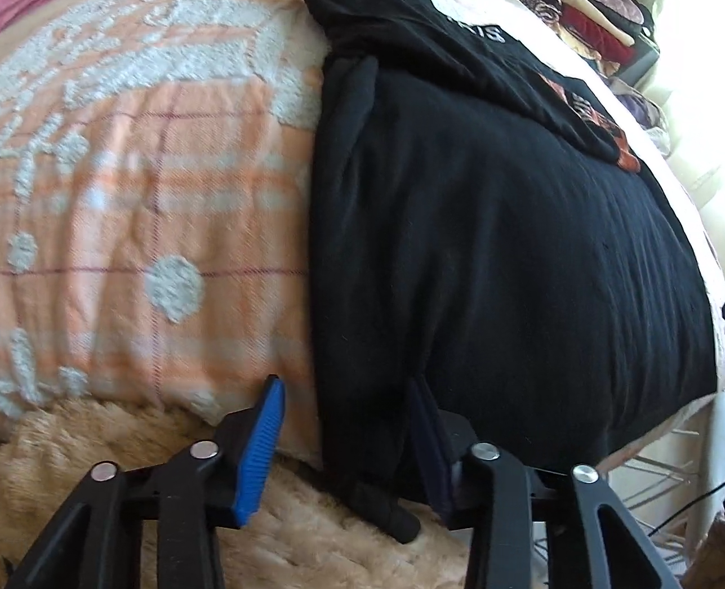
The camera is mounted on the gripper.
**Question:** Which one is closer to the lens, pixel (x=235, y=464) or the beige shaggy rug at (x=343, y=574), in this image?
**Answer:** pixel (x=235, y=464)

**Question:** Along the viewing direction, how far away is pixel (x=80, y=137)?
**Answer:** about 108 mm

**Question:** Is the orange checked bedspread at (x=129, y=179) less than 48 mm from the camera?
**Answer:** no

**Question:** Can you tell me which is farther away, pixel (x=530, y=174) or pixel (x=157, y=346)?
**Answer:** pixel (x=530, y=174)

